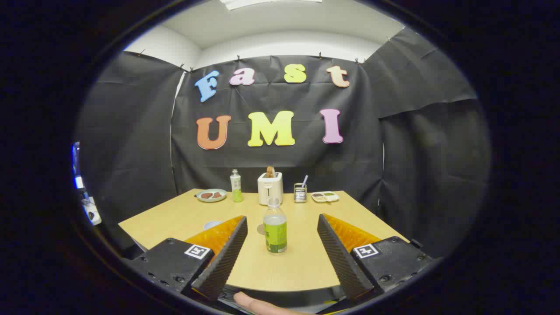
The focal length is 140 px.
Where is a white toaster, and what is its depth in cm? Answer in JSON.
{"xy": [269, 185], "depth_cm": 71.4}
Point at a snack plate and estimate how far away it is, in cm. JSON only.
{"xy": [212, 190], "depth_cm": 87.6}
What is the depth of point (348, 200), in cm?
72.9
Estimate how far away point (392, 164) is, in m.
0.869
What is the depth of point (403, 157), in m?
0.744
